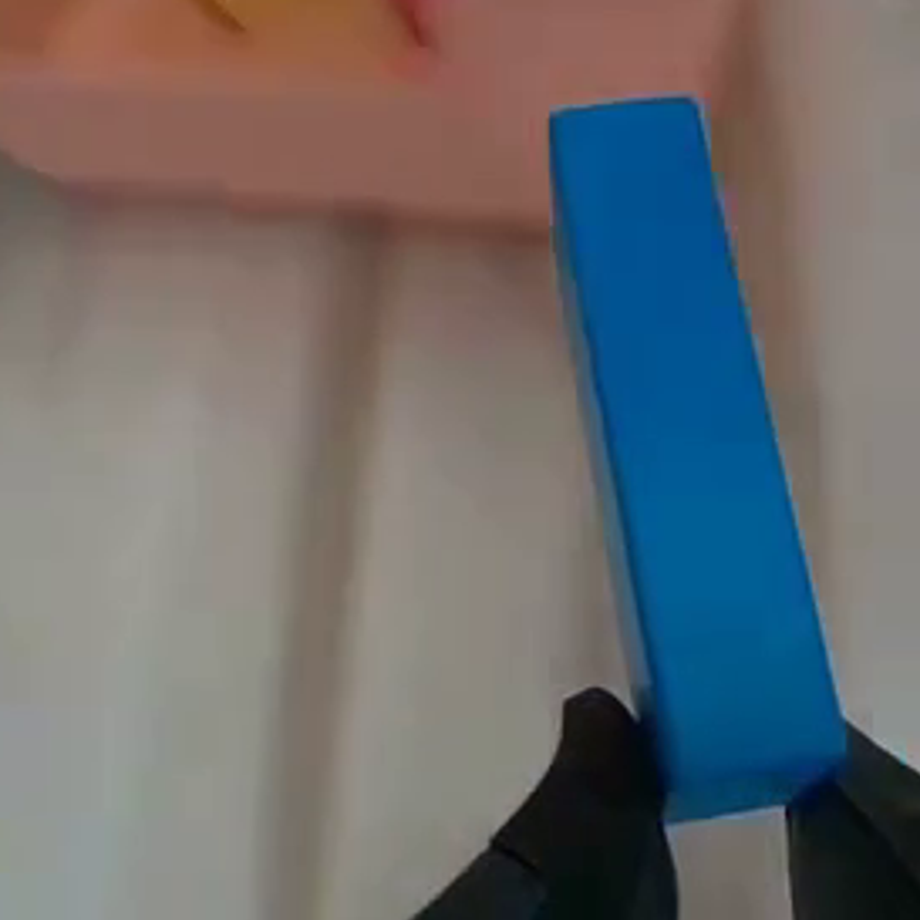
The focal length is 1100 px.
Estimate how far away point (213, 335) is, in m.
0.244
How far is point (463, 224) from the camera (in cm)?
23.7
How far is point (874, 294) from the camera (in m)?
0.205
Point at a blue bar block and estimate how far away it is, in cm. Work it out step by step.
Location: (685, 429)
Edge pixels: (609, 107), (763, 808)
Size in pixels = √((763 - 609)² + (808 - 107)²) = 718 px
True size ≈ 6.2 cm
Distance = focal length · true size / size in pixels = 1100 · 6.2 / 718 = 9.5 cm
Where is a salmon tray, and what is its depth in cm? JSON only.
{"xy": [369, 109], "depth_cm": 19.5}
